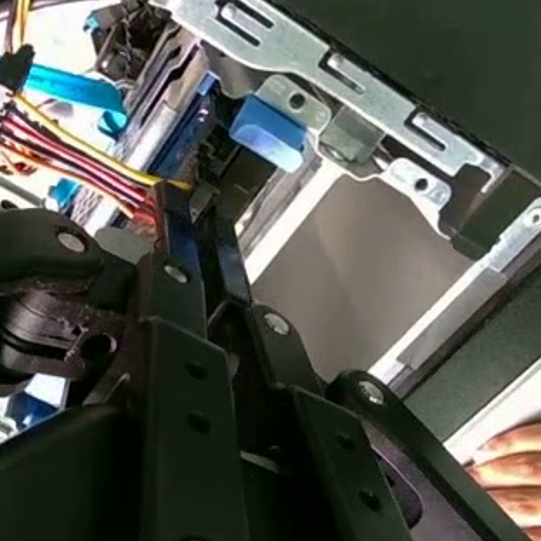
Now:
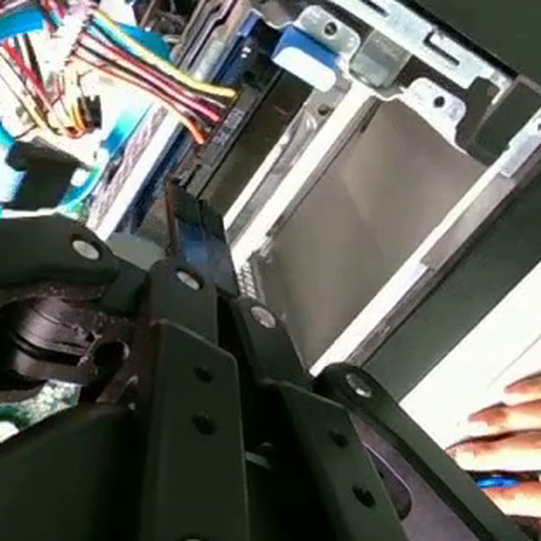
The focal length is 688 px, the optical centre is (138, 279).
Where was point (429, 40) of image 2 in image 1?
[410, 121]
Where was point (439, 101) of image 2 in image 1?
[421, 183]
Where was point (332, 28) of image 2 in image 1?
[298, 100]
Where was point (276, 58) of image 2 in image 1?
[234, 133]
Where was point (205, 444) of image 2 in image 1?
on the gripper
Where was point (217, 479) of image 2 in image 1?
on the gripper
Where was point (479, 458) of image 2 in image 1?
hidden
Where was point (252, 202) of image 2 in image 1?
hidden
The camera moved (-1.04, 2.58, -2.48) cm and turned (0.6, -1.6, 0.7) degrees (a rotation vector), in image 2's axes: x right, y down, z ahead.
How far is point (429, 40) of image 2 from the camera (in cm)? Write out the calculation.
Same point in image 1: (410, 121)
Lens distortion: small
Without the rotation = (410, 121) rotated by (-0.6, 1.6, -0.7) degrees = (430, 123)
Shift in y = 123 - 40 = 83 px
Pixels from centre = 123 - 279 = -156 px
Depth = (focal length × move down - pixels from centre × move ahead) / shift = (688 × 2.58 - (-156) × (-2.48)) / 83 = (1775.04 - 386.88) / 83 = 1388.16 / 83 = 16.7 cm
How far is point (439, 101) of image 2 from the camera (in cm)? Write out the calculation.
Same point in image 1: (421, 183)
Lens distortion: small
Without the rotation = (421, 183) rotated by (-0.6, 1.6, -0.7) degrees = (442, 186)
Shift in y = 186 - 101 = 85 px
Pixels from centre = 186 - 279 = -93 px
Depth = (focal length × move down - pixels from centre × move ahead) / shift = (688 × 2.58 - (-93) × (-2.48)) / 85 = (1775.04 - 230.64) / 85 = 1544.4 / 85 = 18.2 cm
